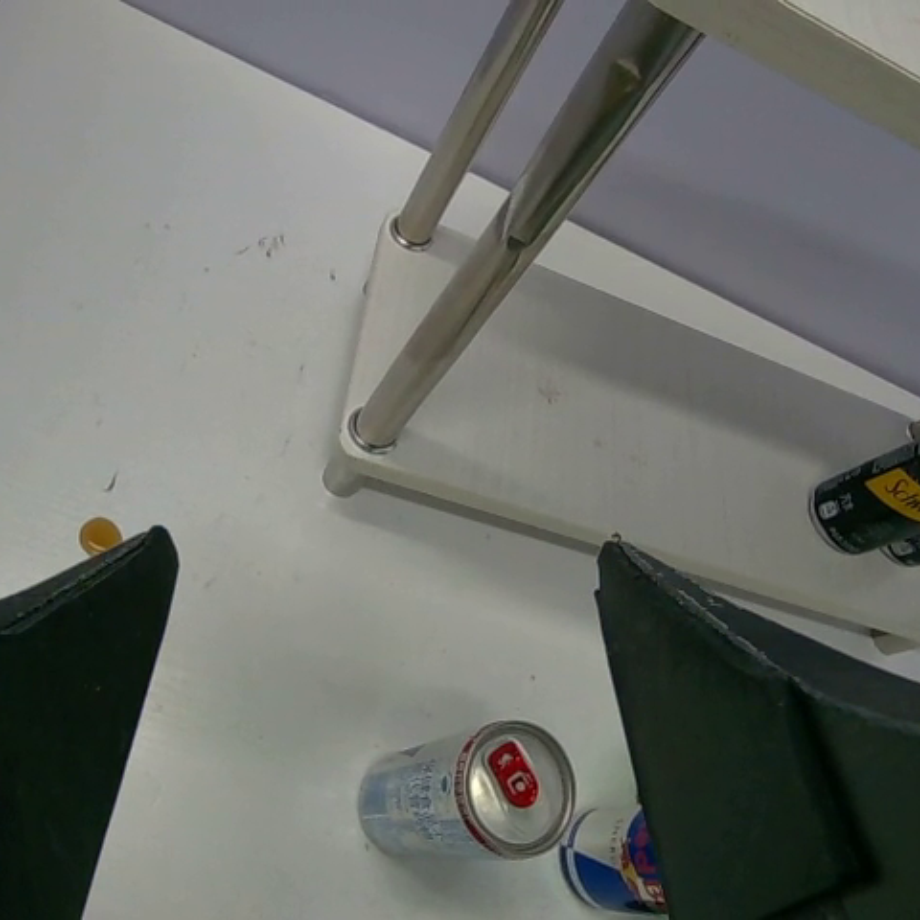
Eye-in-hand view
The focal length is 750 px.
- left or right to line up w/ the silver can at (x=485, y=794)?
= right
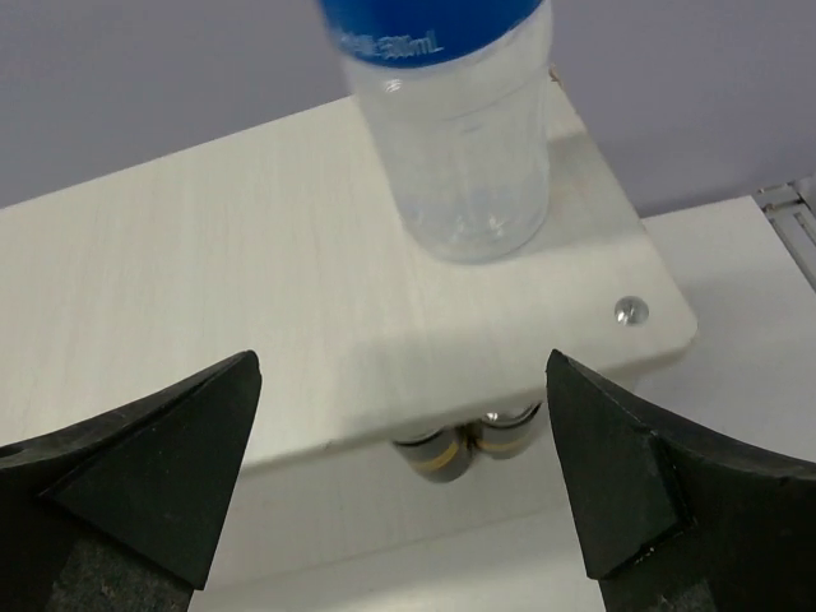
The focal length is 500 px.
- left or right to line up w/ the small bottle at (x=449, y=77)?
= right
